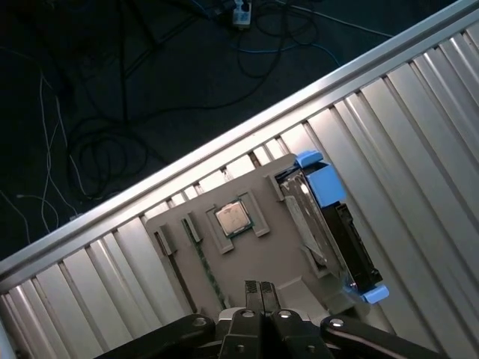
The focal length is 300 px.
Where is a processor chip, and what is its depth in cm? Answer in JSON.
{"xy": [230, 218], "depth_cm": 35.1}
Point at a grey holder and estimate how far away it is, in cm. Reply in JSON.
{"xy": [263, 257], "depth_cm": 35.9}
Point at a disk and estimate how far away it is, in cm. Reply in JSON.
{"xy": [349, 247], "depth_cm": 21.4}
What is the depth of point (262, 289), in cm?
14.4
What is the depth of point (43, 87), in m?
1.29
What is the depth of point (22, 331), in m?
0.37
